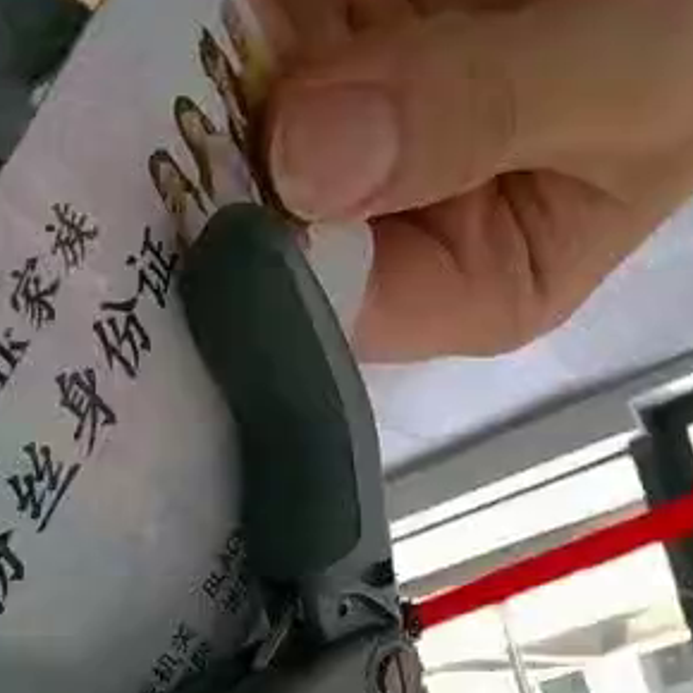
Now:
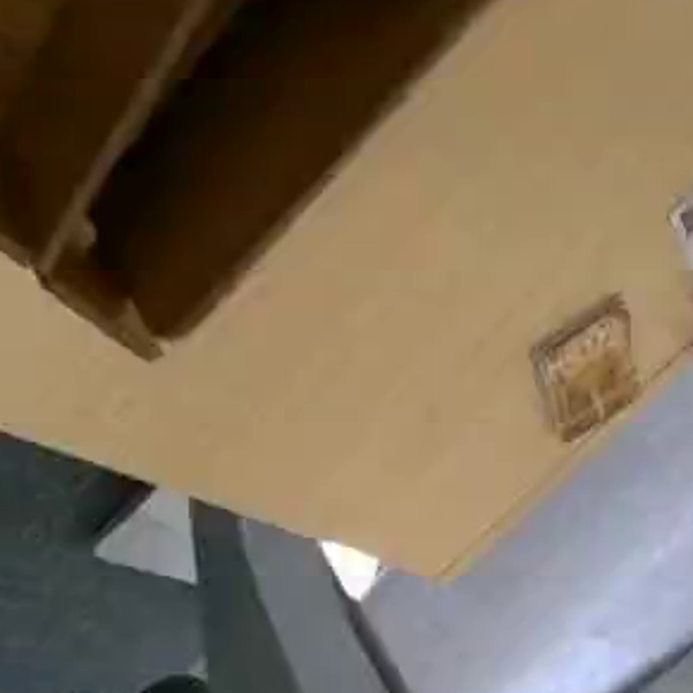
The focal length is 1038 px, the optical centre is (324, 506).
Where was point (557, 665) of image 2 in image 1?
[495, 362]
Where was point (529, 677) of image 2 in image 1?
[463, 356]
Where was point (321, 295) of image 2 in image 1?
out of view
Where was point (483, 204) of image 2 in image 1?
out of view
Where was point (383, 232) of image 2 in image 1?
out of view
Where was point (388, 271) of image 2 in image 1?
out of view
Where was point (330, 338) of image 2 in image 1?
out of view
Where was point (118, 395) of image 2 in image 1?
out of view
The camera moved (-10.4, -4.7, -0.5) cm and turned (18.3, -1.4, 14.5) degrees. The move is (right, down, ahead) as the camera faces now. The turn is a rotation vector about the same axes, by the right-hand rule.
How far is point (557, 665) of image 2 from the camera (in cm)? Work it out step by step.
Same point in image 1: (495, 362)
Lens distortion: small
Corrected for the turn = (495, 362) rotated by (-18.3, 1.4, -14.5) degrees = (522, 651)
Shift in x = 522 - 557 = -35 px
Pixels from centre = 522 - 324 = 198 px
Depth = (focal length * move right - pixels from centre * move ahead) / shift = (1038 * (-10.4) - 198 * (-0.5)) / (-35) = (-10795.2 - (-99)) / (-35) = -10696.2 / (-35) = 305.6 cm
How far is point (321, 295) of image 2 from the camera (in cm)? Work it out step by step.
Same point in image 1: out of view, so can't triangulate
Depth: about 43.1 cm
